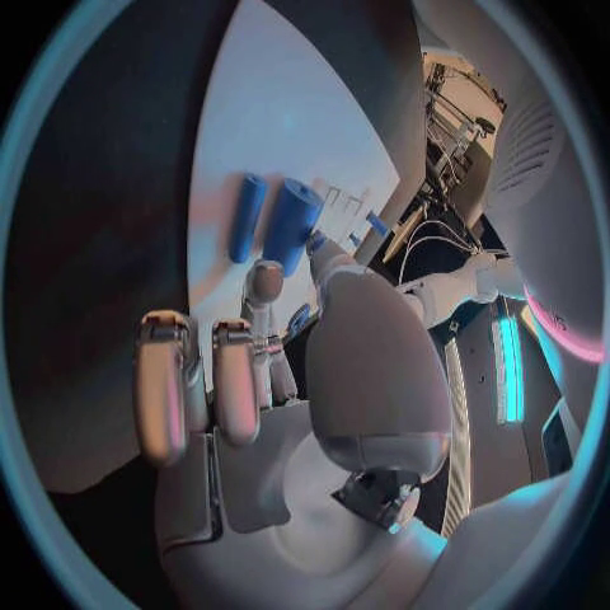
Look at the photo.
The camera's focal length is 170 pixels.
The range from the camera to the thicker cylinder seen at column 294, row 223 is eleven centimetres.
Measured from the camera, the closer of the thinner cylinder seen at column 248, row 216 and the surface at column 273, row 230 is the thinner cylinder seen at column 248, row 216.
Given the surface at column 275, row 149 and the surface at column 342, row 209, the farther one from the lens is the surface at column 342, row 209.
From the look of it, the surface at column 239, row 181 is nine centimetres from the camera.
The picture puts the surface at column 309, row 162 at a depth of twelve centimetres.
